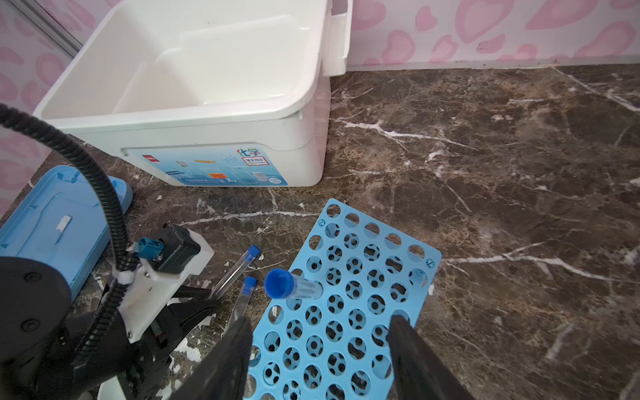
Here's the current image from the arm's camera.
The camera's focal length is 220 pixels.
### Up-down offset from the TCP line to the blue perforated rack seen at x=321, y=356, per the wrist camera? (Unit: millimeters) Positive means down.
+121

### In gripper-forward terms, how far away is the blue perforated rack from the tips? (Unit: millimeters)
60

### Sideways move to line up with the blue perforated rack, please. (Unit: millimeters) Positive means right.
+4

